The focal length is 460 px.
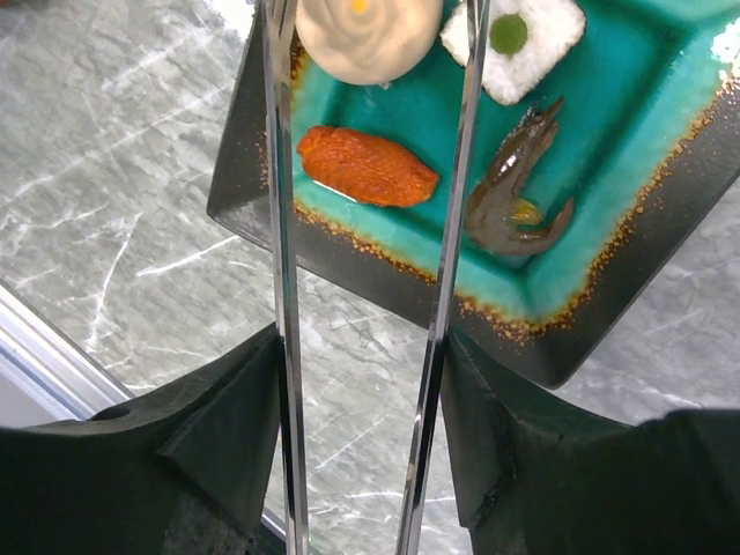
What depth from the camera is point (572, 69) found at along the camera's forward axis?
18.5 cm

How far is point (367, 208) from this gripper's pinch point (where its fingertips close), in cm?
9.7

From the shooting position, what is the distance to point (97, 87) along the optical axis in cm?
25.5

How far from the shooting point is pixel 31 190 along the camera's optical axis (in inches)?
11.83

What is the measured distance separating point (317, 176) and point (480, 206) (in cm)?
7.9

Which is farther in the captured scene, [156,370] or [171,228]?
[156,370]

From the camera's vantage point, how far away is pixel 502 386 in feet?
0.297

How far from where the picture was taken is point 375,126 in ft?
0.704

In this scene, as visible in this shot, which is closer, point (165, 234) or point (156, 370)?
point (165, 234)

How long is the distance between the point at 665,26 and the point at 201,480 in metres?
0.211

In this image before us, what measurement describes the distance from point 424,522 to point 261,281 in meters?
0.219

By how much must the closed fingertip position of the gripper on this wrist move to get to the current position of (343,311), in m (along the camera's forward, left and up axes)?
(0.129, 0.016, -0.004)

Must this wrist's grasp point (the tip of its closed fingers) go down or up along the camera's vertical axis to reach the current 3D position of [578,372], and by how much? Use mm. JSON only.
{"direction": "down", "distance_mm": 37}

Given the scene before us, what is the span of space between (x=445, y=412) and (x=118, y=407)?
0.274ft

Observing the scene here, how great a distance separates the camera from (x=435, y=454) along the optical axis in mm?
310

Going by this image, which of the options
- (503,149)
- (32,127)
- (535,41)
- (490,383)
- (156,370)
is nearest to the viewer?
(490,383)

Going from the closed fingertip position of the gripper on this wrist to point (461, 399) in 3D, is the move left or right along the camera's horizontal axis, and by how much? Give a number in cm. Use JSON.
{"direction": "right", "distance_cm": 2.5}

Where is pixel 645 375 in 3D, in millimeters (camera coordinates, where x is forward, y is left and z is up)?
(246, -146, -54)

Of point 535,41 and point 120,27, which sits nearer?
point 535,41

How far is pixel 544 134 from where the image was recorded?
0.615 ft

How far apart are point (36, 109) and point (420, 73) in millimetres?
236

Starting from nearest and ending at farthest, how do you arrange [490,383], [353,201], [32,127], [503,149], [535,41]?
[490,383] → [535,41] → [503,149] → [353,201] → [32,127]

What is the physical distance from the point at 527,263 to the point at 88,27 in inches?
10.31

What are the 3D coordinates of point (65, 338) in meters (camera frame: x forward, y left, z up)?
(0.357, 0.248, -0.050)

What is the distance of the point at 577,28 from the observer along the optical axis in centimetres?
15.9

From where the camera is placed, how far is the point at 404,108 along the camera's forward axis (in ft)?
0.684

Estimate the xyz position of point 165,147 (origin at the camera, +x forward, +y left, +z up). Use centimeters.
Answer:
(26.1, 12.2, 7.4)
